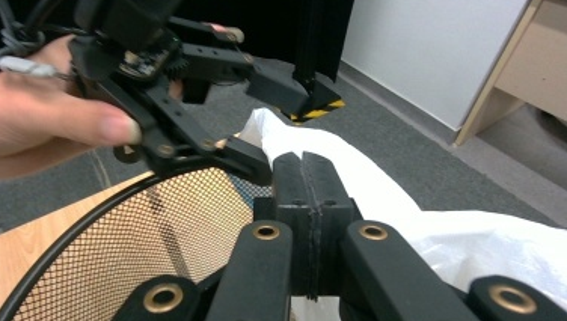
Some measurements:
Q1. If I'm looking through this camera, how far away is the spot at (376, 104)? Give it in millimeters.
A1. Looks like 1743 mm.

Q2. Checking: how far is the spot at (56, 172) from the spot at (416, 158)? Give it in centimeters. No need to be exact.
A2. Estimated: 155 cm.

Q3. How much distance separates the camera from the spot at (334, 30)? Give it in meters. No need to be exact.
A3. I'd say 1.48 m.

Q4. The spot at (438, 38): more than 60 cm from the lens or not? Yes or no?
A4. yes

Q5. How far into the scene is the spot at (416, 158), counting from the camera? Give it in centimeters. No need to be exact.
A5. I'd estimate 147 cm.

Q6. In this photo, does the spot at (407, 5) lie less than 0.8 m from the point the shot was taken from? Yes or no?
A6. no

